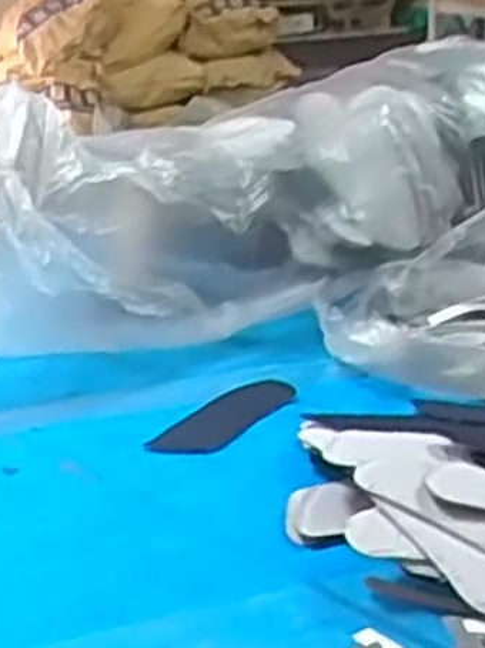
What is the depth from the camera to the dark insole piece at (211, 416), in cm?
81.4
